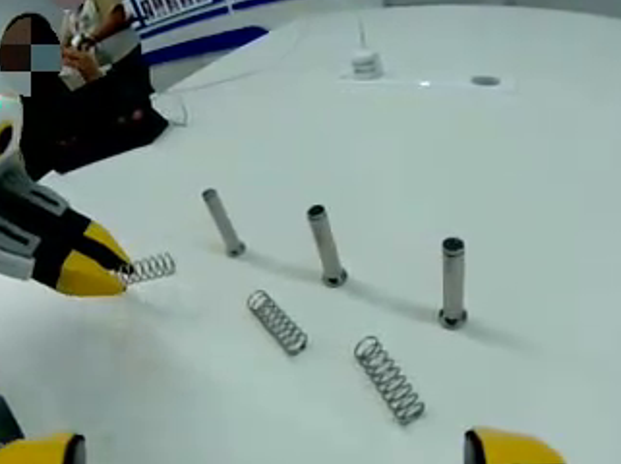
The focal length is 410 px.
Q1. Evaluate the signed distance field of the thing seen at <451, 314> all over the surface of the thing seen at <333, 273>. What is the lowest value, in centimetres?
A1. 7.1 centimetres

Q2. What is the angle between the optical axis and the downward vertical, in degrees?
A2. 53 deg

